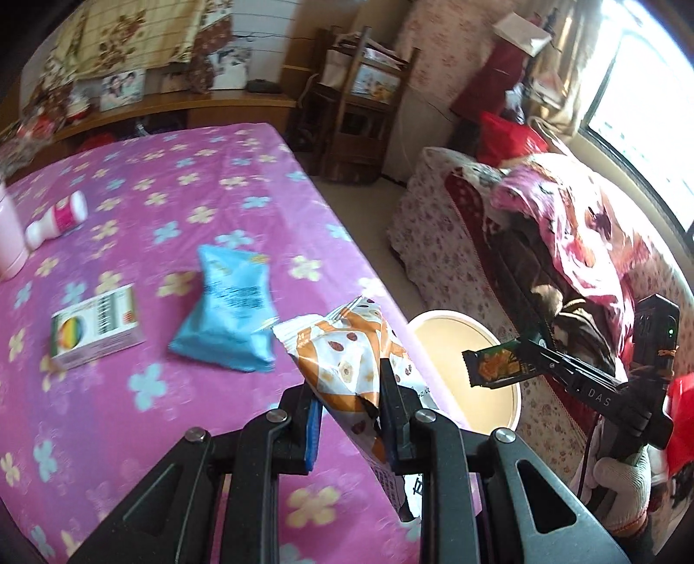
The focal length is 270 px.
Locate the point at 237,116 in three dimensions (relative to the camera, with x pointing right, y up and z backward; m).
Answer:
(-0.547, 0.908, -1.027)

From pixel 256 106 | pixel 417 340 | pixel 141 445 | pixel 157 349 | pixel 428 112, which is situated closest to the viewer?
pixel 141 445

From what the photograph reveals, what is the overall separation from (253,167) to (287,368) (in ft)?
1.259

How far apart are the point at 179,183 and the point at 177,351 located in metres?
0.308

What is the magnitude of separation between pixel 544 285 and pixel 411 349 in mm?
518

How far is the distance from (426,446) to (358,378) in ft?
0.114

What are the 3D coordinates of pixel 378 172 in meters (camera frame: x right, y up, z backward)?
(0.194, 0.748, -1.452)

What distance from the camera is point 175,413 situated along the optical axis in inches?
6.57

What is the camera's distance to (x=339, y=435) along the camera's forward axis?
20.1 centimetres

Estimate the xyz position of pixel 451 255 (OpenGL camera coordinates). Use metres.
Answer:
(0.340, 0.136, -0.805)

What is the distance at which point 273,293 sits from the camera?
272mm

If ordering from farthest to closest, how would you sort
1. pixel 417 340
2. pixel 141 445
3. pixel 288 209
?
1. pixel 288 209
2. pixel 417 340
3. pixel 141 445

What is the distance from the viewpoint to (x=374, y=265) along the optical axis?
41.21 inches

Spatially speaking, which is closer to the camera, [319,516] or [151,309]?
[319,516]

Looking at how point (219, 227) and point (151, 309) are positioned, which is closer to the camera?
point (151, 309)

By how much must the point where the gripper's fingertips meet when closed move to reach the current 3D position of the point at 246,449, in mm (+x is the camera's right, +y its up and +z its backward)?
(-27, -6, 71)

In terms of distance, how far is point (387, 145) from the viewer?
52.82 inches

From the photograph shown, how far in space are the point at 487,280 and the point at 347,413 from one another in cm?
70.3

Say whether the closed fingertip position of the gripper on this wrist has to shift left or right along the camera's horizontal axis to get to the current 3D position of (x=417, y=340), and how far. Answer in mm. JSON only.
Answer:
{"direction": "right", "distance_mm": 81}

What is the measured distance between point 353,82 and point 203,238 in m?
1.263

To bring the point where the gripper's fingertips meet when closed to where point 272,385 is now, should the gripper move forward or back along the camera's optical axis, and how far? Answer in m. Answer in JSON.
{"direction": "forward", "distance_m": 0.081}

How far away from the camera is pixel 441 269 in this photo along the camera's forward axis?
2.846ft

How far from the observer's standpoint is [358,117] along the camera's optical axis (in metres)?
1.261

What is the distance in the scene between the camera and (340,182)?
4.667 feet

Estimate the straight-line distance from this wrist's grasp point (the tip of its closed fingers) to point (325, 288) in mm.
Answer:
174

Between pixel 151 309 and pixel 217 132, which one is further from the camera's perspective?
pixel 217 132

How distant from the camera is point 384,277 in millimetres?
1023
